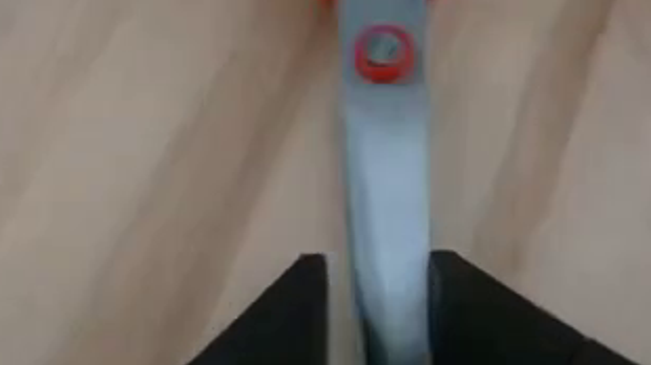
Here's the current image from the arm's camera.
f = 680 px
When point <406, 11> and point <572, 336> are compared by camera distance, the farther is point <406, 11>.
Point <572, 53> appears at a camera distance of 13.3 centimeters.
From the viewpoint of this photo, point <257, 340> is 7.4 centimeters away.
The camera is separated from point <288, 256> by 12.5 centimeters.
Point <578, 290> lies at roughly 11.8 centimeters from the camera.
